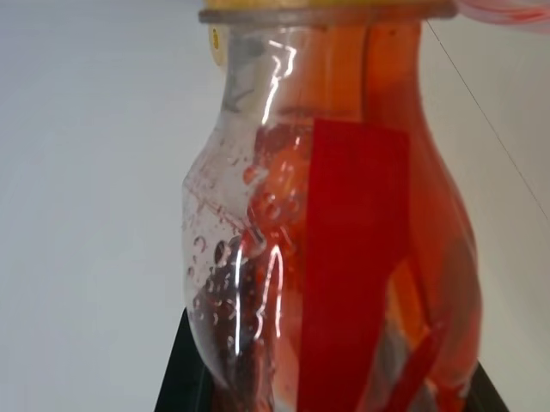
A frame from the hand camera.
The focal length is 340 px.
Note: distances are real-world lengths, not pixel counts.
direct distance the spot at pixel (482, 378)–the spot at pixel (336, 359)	34 mm
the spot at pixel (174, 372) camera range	63 mm
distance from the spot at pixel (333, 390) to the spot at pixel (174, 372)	30 mm
